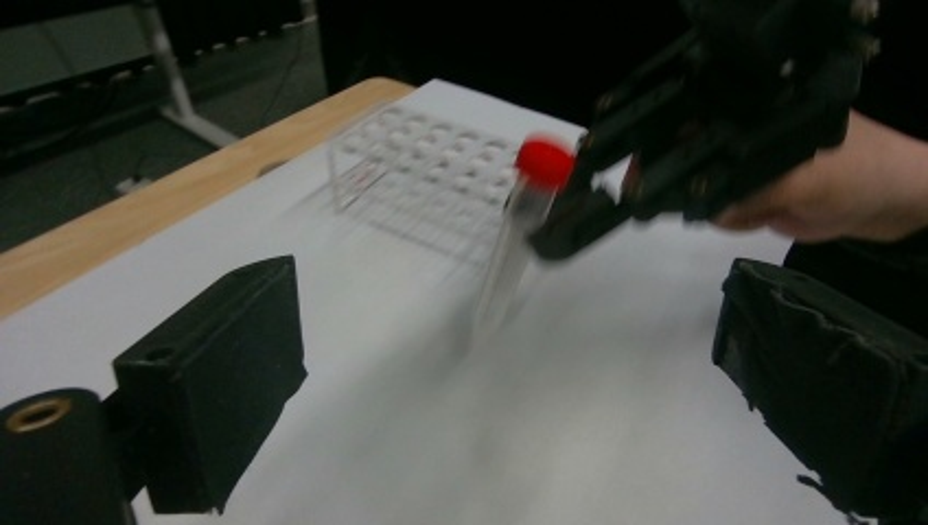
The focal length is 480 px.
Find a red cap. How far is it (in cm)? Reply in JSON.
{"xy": [546, 156], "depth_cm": 17.8}
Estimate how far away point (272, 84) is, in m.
1.956
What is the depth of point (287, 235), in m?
0.384
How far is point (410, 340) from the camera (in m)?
0.318
